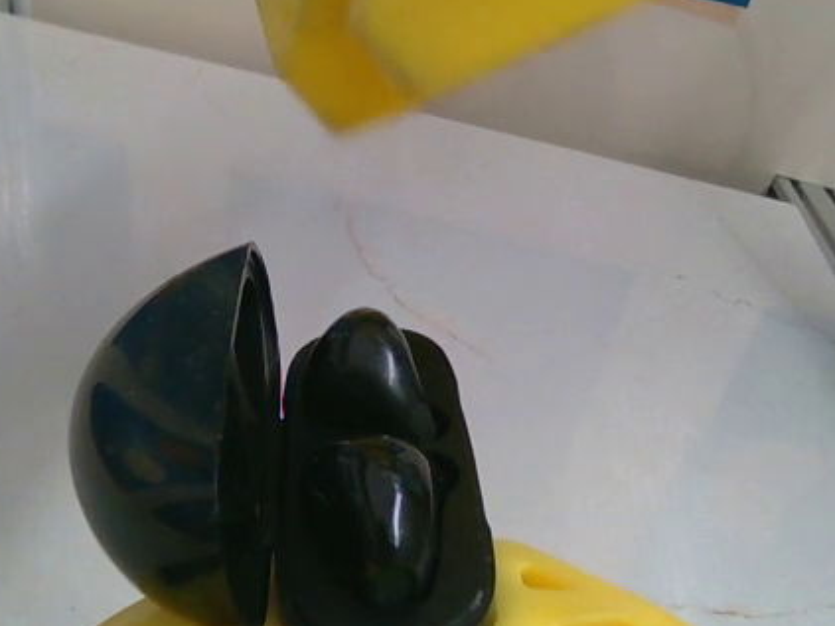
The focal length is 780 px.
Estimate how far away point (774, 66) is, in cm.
63.1
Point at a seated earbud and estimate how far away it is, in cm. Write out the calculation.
Location: (366, 484)
Edge pixels: (360, 438), (384, 606)
Apparent span = sqrt((384 - 360)^2 + (606 - 438)^2) = 170 px
Real span ≈ 1.6 cm
Distance = focal length * real span / apparent span = 780 * 1.6 / 170 = 7.3 cm
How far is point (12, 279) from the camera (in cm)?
36.1
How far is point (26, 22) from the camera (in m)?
0.673
